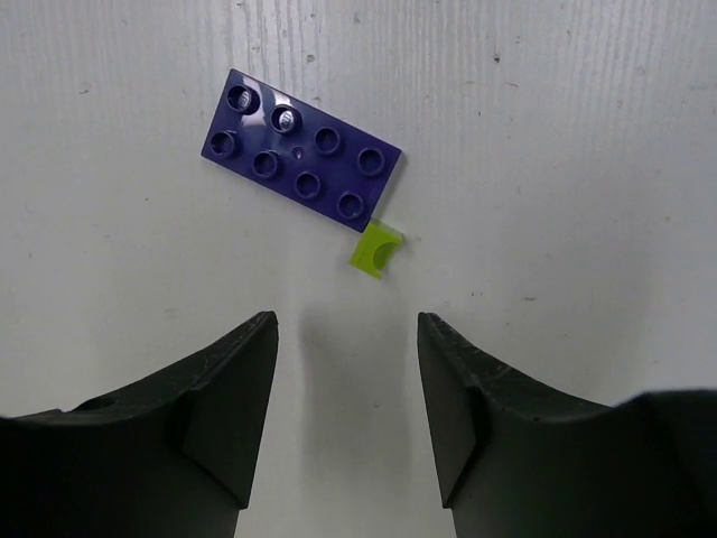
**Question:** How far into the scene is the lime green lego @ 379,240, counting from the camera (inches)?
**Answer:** 5.8

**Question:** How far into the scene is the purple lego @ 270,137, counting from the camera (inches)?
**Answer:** 5.8

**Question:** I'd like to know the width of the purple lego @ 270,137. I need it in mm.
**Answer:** 31

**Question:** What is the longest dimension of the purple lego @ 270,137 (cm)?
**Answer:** 6.2

